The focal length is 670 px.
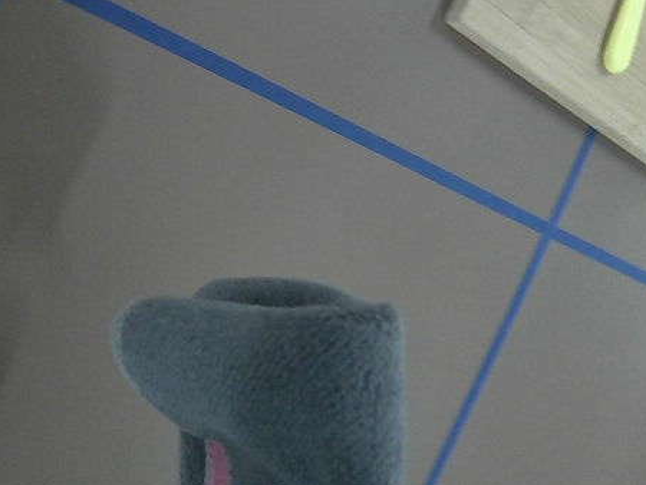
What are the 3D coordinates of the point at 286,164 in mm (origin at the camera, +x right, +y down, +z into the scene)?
(-22, -47, 397)

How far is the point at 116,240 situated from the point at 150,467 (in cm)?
14.4

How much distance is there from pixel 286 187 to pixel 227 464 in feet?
0.823

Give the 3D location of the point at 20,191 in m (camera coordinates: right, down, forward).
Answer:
(-0.154, -0.026, 0.339)

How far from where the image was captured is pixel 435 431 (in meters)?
0.502

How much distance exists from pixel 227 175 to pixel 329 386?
260 millimetres

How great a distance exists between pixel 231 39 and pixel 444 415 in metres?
0.311

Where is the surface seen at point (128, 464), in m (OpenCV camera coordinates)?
(-0.116, 0.132, 0.403)

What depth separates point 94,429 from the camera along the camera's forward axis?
0.388 meters

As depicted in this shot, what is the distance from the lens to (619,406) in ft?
1.934

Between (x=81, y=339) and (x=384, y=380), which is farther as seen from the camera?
(x=81, y=339)

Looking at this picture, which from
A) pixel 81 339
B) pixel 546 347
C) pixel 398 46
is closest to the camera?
pixel 81 339

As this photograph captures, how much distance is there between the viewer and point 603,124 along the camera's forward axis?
484mm

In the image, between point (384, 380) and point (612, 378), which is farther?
point (612, 378)

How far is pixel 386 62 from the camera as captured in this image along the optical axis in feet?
1.344

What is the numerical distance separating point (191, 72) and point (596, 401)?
0.436 meters

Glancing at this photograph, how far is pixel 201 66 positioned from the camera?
0.361 metres

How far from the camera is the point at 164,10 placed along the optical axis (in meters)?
0.345

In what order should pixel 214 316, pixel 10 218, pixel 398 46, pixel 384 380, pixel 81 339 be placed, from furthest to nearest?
pixel 398 46 → pixel 81 339 → pixel 10 218 → pixel 214 316 → pixel 384 380

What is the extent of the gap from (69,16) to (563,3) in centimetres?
31.1

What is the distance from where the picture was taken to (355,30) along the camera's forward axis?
39.5 cm

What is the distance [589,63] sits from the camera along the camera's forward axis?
0.463 metres

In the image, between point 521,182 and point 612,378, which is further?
point 612,378
